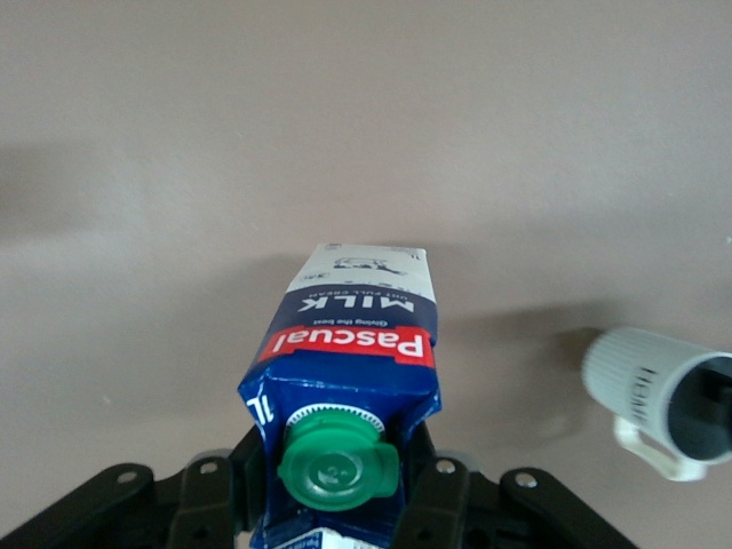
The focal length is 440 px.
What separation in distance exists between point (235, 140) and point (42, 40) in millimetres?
166

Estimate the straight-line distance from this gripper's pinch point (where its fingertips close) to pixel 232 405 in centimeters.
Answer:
27.3

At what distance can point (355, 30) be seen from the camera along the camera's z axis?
0.37m

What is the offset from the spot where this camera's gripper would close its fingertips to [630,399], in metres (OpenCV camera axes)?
(0.201, 0.025, 0.156)

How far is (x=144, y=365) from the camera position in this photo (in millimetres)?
394

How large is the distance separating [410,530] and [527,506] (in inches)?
1.23

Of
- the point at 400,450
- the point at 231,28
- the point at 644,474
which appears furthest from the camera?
the point at 644,474

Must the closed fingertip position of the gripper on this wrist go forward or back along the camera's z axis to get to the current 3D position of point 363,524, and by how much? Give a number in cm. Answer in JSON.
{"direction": "back", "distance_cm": 2.9}

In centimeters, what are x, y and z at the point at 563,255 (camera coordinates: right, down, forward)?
(18.2, -2.2, 41.6)

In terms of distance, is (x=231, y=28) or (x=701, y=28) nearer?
(x=231, y=28)

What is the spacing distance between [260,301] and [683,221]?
0.41 meters

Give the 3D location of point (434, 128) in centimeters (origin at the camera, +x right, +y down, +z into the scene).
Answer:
(5.7, -13.3, 39.0)

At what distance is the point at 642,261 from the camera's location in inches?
16.67

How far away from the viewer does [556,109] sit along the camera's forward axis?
397 millimetres

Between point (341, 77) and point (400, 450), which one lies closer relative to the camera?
point (400, 450)

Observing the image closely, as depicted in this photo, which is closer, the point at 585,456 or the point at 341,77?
the point at 341,77

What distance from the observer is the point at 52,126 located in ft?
1.19

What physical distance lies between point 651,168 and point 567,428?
0.26 meters

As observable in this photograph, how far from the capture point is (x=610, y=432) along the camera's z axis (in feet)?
1.46

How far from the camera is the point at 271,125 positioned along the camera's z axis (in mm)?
377

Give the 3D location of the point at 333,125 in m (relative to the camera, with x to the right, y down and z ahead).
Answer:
(-0.031, -0.133, 0.382)

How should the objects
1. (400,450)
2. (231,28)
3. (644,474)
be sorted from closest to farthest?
(400,450)
(231,28)
(644,474)

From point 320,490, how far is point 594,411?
0.40m

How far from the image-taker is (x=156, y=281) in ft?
1.26

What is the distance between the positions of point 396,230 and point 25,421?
37.1cm

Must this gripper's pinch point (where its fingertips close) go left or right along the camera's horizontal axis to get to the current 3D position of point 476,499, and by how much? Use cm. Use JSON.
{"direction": "right", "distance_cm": 3.7}

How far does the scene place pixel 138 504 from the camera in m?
0.10
